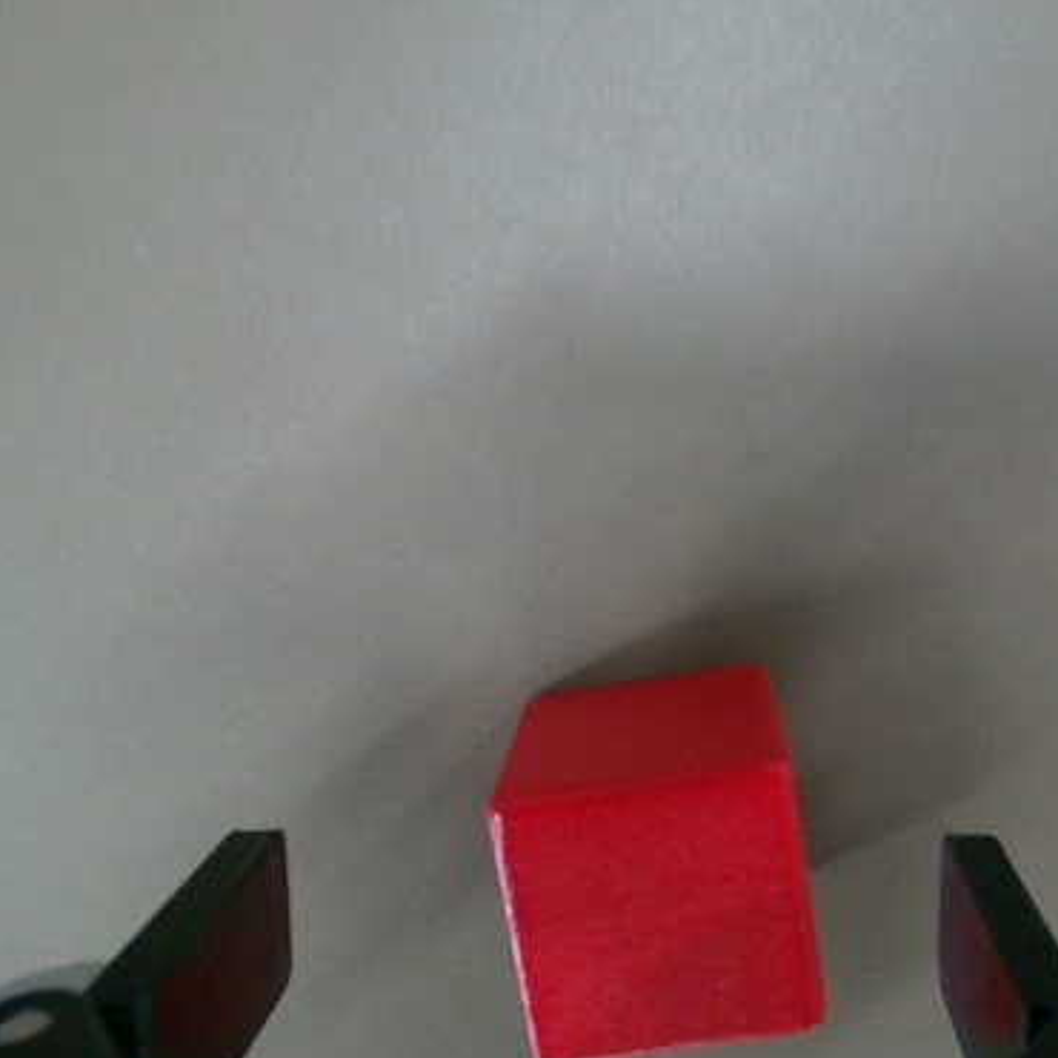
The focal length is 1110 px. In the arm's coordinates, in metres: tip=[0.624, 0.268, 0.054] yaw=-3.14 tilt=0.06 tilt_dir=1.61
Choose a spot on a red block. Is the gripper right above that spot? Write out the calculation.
Red block: at (656, 902)
Going straight down, the gripper lands at: (618, 851)
Offset right in the picture ≈ 0.005 m
Offset up in the picture ≈ -0.008 m
Picture right, in the arm's axes = (cos(yaw), sin(yaw)) = (cos(-3.14), sin(-3.14)) = (-1.000, -0.002)
Picture up, in the arm's axes = (-sin(yaw), cos(yaw)) = (0.002, -1.000)
Move = offset right * picture right + offset up * picture up = 0.005 * (-1.000, -0.002) + (-0.008) * (0.002, -1.000) = (-0.005, 0.008) m
Target = tip + move = (0.624, 0.268) + (-0.005, 0.008) = (0.619, 0.276) m
Distance to move = sqrt((-0.005)^2 + 0.008^2) = 0.009 m
Lined up (within 0.02 m)? 0.009 < 0.02, so yes
